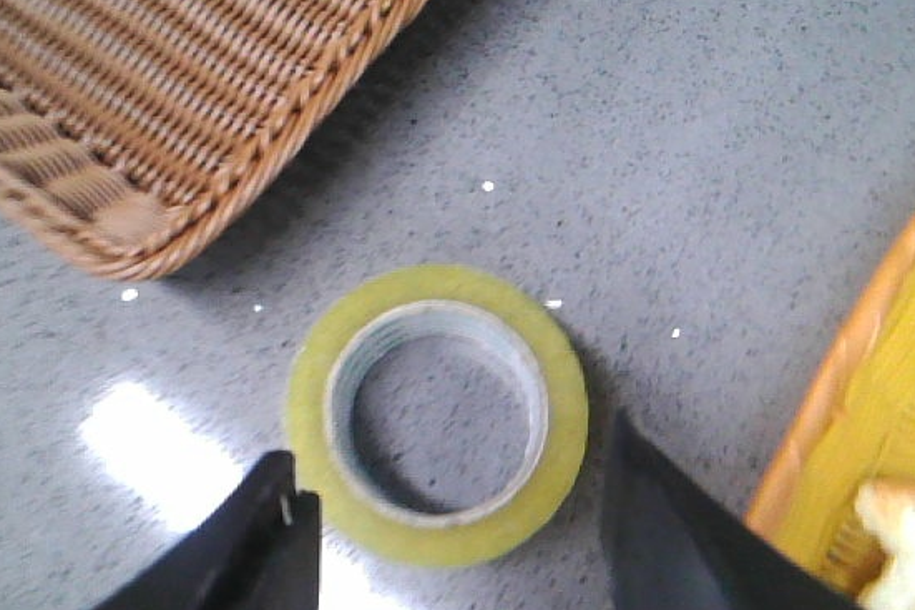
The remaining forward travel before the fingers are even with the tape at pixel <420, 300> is 187 mm.
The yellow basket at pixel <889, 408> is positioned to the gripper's right.
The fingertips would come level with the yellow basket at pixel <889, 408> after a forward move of 179 mm.
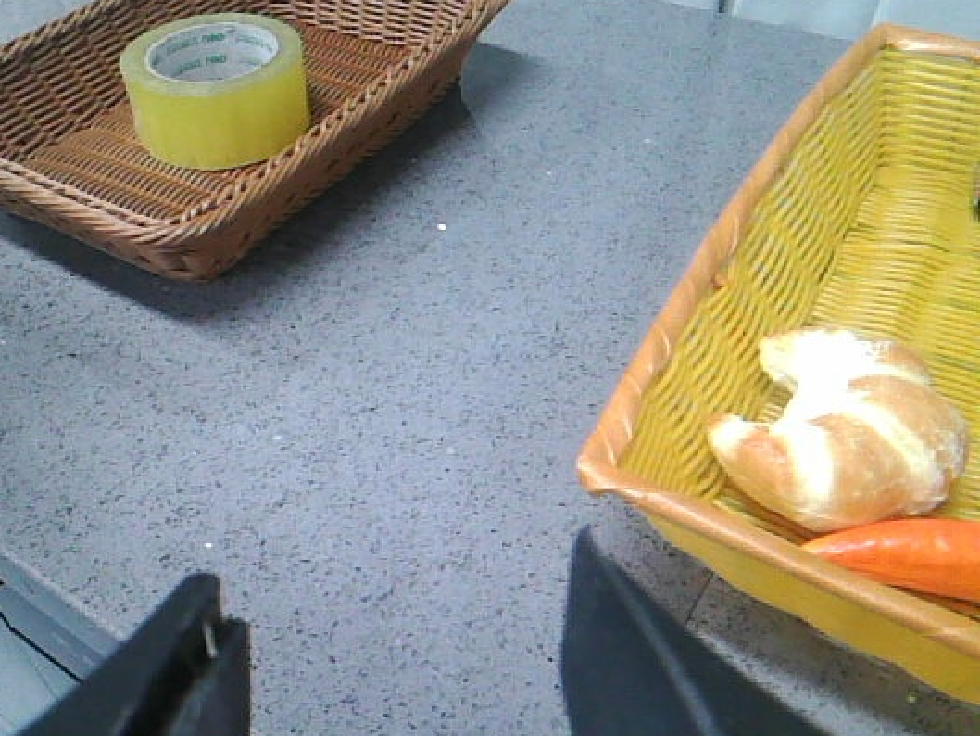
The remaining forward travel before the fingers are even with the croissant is 200 mm.
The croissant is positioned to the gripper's right.
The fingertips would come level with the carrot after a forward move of 177 mm.
